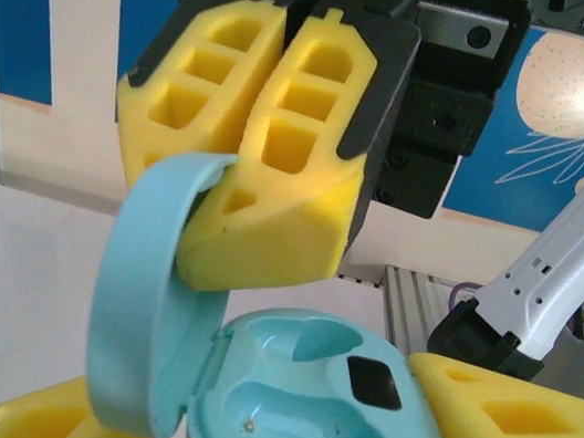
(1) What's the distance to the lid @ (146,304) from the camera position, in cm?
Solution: 5.2 centimetres.
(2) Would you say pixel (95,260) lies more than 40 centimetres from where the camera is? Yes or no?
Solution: Yes.
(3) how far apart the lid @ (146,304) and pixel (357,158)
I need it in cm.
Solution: 4.6 centimetres.
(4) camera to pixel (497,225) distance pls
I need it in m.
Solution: 0.688 metres.
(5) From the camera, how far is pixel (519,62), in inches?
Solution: 23.0 inches.
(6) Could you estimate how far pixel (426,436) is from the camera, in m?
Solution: 0.062 metres.
